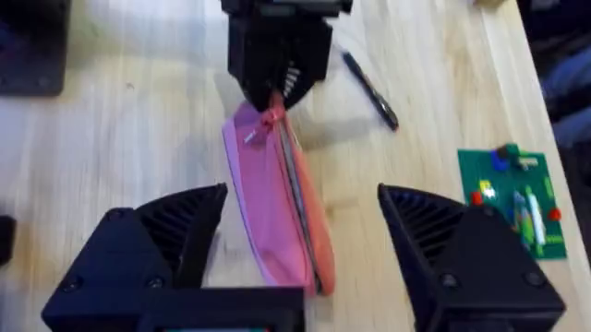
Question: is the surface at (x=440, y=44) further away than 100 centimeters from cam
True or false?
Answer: False.

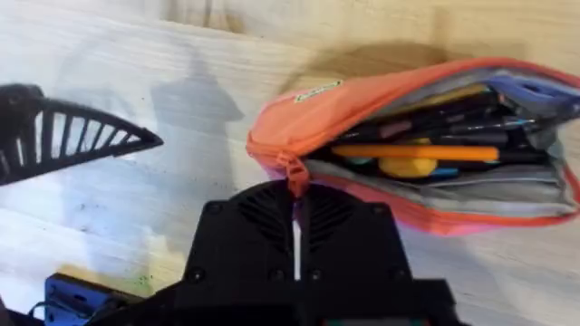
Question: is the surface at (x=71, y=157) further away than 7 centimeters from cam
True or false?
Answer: True.

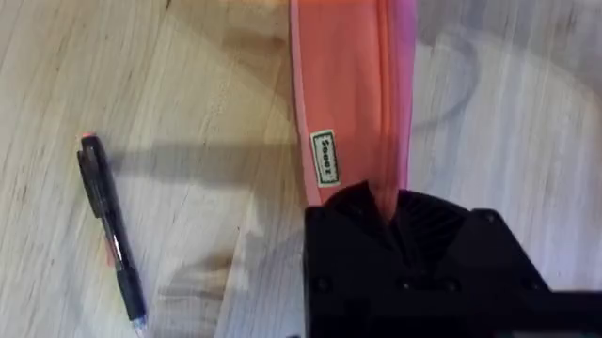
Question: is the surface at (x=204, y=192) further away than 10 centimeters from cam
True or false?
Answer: True.

